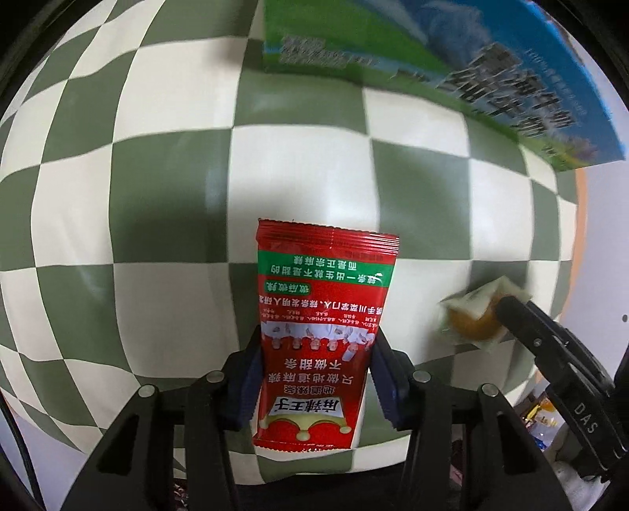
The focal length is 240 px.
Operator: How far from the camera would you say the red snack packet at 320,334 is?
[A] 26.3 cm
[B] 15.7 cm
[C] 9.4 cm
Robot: [C]
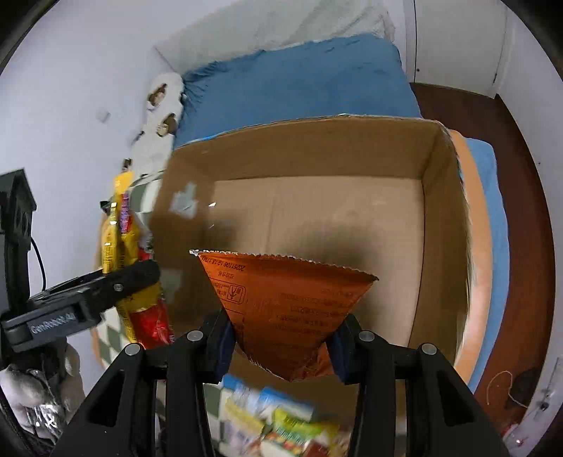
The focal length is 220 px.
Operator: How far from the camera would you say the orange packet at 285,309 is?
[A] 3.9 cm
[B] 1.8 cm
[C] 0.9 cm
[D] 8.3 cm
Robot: [D]
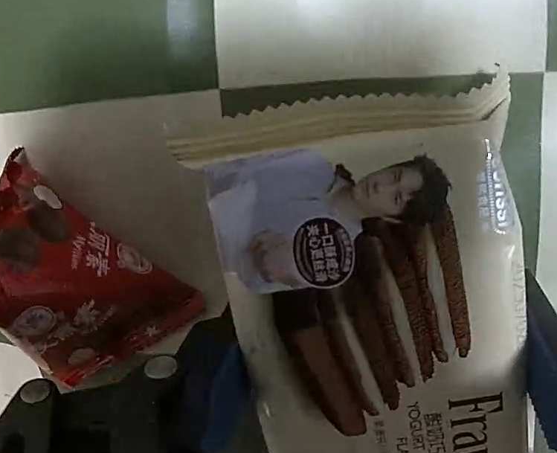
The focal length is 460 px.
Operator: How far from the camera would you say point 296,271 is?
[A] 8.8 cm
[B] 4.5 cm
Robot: [A]
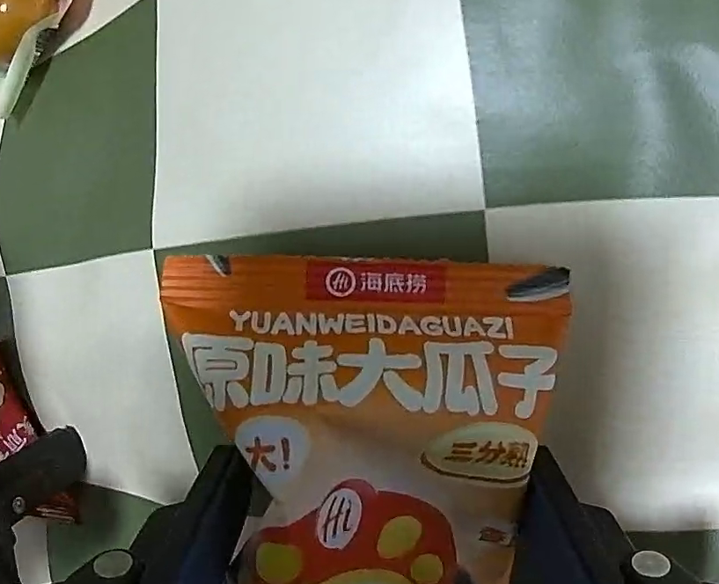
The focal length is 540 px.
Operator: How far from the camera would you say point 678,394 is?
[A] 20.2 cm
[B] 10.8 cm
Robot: [B]
